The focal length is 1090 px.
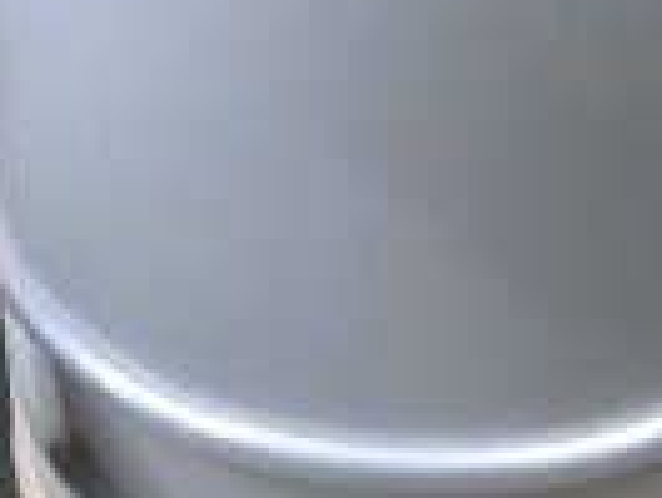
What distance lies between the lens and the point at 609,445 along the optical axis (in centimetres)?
7.0

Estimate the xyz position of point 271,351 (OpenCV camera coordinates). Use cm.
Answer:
(-0.4, 0.6, 6.7)

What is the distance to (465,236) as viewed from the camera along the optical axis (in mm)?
61

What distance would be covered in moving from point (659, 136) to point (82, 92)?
1.31 inches

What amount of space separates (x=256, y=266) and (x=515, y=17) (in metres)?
0.021

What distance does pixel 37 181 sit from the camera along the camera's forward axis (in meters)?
0.072

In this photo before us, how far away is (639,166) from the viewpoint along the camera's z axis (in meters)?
0.060

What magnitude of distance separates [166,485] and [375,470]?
1.7cm

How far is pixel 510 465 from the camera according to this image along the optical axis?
0.069m

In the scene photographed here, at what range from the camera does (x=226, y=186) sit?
62 mm

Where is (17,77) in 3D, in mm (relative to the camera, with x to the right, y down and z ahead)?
(-20, -11, 69)

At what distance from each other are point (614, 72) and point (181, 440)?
1.44 inches

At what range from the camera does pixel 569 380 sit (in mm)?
67

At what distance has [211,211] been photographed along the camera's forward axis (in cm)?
6.3

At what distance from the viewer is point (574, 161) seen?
59mm

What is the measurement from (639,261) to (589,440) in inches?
0.53

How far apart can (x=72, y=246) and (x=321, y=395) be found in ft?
0.064

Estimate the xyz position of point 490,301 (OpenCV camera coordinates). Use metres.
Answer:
(0.009, 0.003, 0.063)
